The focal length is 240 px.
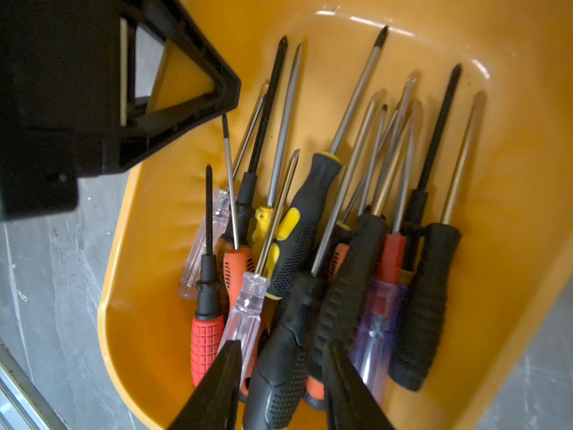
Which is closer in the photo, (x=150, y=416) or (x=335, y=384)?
(x=335, y=384)

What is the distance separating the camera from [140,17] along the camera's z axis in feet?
0.261

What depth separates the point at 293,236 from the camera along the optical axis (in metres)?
0.138

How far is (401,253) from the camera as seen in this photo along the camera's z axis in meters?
0.133

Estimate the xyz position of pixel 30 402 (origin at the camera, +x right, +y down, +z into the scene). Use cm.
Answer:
(-25.9, 17.7, 22.9)

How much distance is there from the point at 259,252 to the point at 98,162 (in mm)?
92

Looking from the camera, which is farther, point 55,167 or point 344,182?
point 344,182

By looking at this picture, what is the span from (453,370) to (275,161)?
0.133 metres

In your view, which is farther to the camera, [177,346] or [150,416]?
[177,346]

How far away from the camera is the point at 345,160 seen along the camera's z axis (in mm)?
154

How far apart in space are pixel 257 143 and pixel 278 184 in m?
0.028

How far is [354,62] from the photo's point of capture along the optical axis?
0.148m

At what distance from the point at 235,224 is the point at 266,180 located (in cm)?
3.7

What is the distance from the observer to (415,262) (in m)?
0.139

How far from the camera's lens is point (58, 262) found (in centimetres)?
20.7

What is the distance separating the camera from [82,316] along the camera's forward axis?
20.8cm

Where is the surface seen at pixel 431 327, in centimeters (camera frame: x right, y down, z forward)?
(6.7, 4.9, 11.7)

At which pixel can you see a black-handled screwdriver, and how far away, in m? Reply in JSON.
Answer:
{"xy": [276, 387], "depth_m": 0.119}
